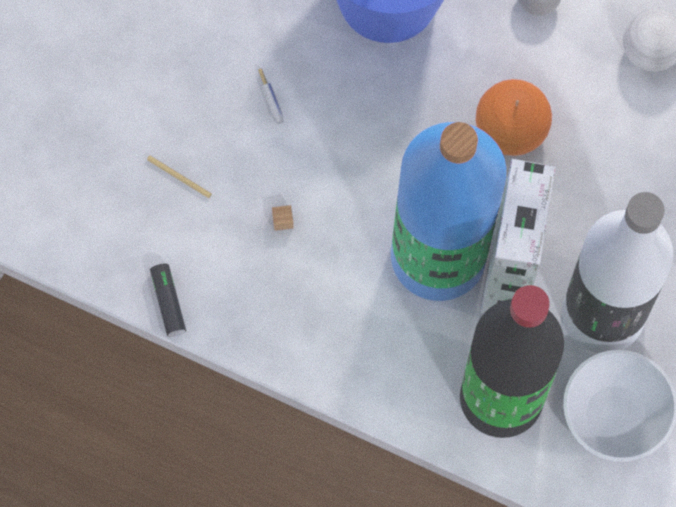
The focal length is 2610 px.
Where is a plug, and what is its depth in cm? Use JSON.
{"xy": [271, 99], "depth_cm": 242.3}
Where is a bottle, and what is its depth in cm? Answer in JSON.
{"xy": [512, 364], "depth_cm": 214.3}
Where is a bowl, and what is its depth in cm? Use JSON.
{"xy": [620, 405], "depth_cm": 234.8}
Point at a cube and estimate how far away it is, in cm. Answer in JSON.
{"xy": [282, 217], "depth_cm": 238.1}
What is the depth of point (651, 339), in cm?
237.1
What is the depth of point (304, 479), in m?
3.292
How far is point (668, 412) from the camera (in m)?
2.323
